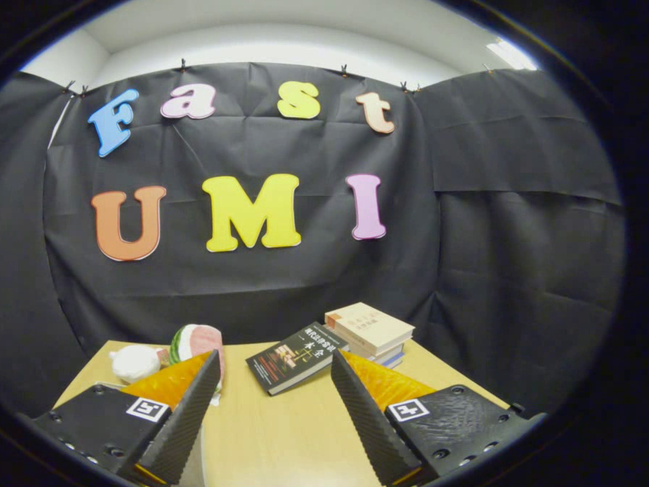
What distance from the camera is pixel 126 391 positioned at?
0.185ft

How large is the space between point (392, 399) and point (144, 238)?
0.893 meters

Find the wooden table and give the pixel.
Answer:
[278,436]

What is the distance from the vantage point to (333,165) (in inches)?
35.25

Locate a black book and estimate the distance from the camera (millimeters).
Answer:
[296, 356], 552 millimeters

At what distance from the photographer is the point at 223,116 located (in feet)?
2.346

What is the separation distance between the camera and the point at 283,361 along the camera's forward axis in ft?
1.775

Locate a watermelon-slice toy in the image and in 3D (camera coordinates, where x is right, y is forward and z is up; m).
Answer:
(195, 342), at (-0.327, 0.486, -0.298)

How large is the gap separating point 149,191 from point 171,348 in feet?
2.081

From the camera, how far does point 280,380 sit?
476 mm

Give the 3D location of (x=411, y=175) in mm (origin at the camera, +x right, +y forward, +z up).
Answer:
(427, 1019, 371)

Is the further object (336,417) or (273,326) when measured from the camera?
(273,326)

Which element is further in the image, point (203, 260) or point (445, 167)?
point (445, 167)

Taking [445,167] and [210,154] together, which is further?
[445,167]

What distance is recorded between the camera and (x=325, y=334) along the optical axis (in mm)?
614

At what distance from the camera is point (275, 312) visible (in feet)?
2.730

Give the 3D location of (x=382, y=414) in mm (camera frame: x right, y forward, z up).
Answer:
(30, 71, -83)

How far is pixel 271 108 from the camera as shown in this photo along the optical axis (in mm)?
778

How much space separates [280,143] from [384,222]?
22.29 inches

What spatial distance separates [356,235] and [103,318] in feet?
3.771
